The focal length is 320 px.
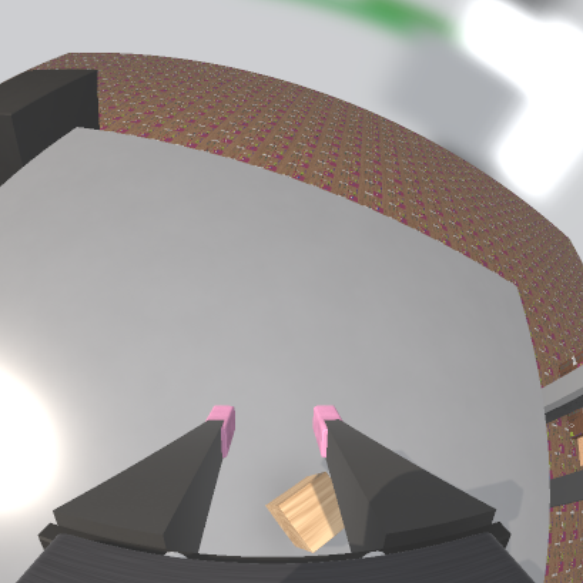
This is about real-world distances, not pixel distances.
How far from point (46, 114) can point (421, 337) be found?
4.038 feet

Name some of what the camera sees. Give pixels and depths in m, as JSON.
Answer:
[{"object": "block", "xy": [308, 512], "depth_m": 0.170}]

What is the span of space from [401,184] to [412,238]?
2.456 metres

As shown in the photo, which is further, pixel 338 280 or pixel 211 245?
pixel 338 280

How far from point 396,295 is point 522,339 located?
0.245 meters

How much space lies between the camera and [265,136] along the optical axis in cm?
246.0

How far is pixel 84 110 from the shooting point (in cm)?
94.1

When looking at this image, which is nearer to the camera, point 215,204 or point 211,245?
point 211,245

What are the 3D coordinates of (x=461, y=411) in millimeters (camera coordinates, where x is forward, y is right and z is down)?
(298, 185, 124)

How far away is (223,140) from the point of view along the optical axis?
2247 mm

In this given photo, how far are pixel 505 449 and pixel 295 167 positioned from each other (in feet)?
7.397

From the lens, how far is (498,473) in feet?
0.862

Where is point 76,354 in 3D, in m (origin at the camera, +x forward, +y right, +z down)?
(0.222, -0.178, 0.048)

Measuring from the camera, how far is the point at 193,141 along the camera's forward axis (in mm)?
2140

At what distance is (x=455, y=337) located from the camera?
361mm

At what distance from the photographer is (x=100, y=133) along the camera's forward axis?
423mm

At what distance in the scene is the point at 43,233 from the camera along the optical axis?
0.926ft
